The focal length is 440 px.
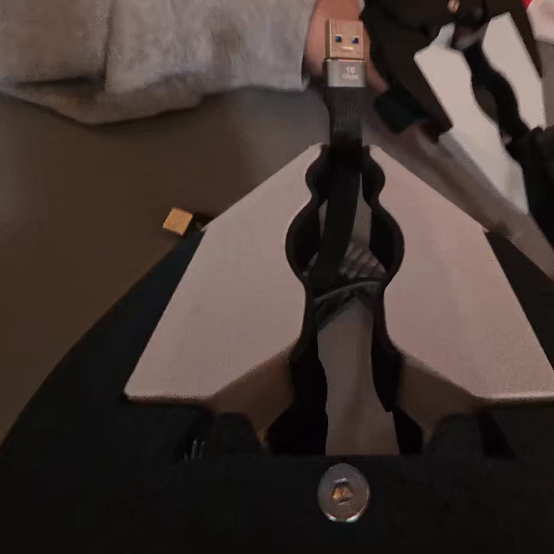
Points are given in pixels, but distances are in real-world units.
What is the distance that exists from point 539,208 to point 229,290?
0.190 meters

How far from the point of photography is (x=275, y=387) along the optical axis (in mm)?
76

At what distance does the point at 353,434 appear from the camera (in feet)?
0.708

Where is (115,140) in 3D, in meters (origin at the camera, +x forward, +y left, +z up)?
(0.266, 0.093, 0.084)

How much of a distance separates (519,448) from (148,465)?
0.158 feet

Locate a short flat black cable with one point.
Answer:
[342, 208]

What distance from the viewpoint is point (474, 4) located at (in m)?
0.187

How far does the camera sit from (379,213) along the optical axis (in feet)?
0.326

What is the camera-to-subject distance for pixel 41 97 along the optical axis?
0.859 feet

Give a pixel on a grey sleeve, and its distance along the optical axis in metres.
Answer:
(50, 4), 0.232 metres

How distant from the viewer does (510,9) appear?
0.193 meters

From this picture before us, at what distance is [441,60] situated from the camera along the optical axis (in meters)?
0.191

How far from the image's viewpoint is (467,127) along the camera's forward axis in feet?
0.642

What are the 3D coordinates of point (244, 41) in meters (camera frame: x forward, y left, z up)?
(0.244, 0.020, 0.141)
